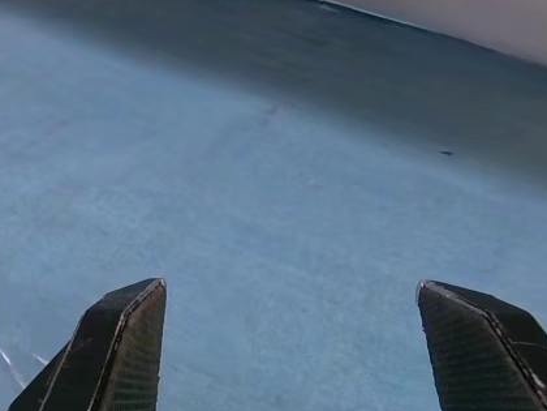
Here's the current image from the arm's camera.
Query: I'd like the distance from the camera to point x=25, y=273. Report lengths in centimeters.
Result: 18.7
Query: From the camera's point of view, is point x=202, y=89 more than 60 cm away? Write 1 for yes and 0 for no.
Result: 0
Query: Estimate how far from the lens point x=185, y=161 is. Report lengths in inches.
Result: 10.5
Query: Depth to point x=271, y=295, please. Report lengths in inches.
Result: 8.0
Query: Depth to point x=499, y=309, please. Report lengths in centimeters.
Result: 8.3
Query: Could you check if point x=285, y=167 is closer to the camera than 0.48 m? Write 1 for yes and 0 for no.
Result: 1
